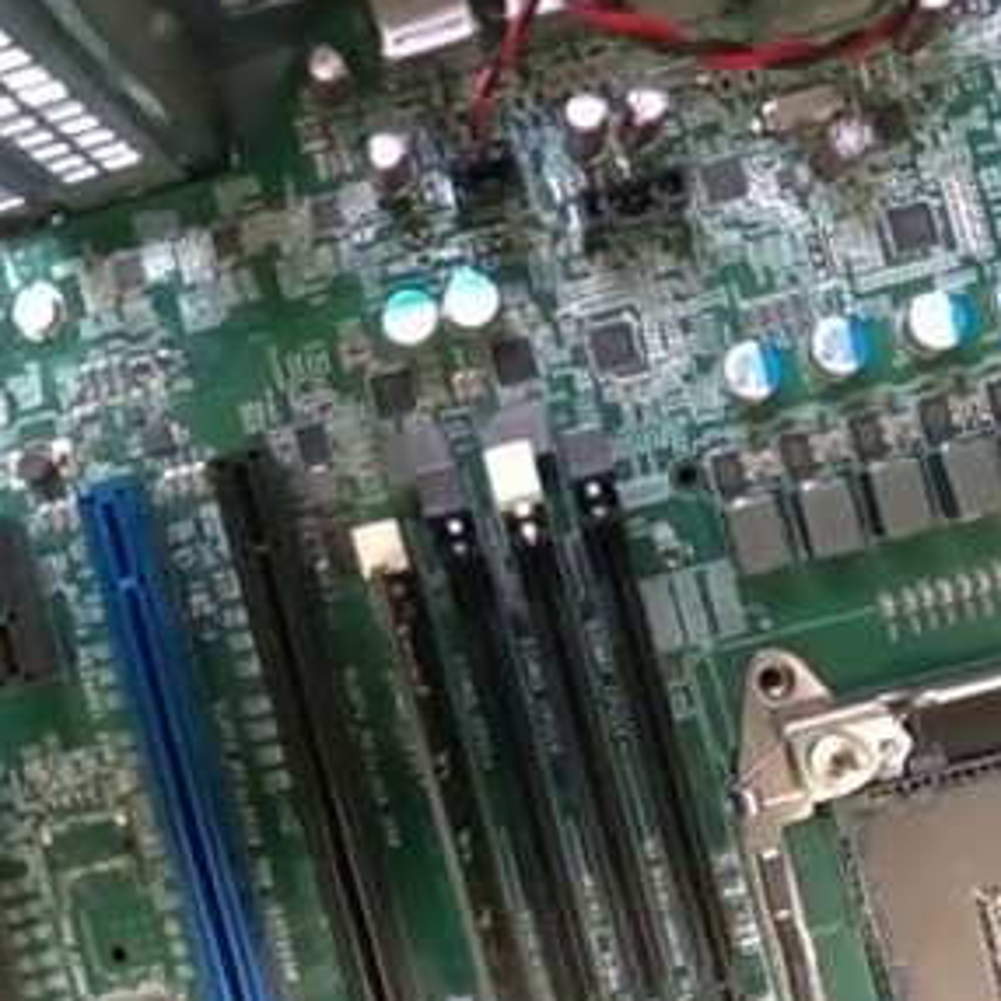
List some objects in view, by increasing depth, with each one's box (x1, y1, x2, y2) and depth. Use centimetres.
- cylindrical capacitor: [896, 290, 976, 360], 19.3 cm
- cylindrical capacitor: [564, 91, 612, 164], 19.4 cm
- cylindrical capacitor: [805, 315, 872, 382], 19.4 cm
- cylindrical capacitor: [718, 340, 788, 406], 19.6 cm

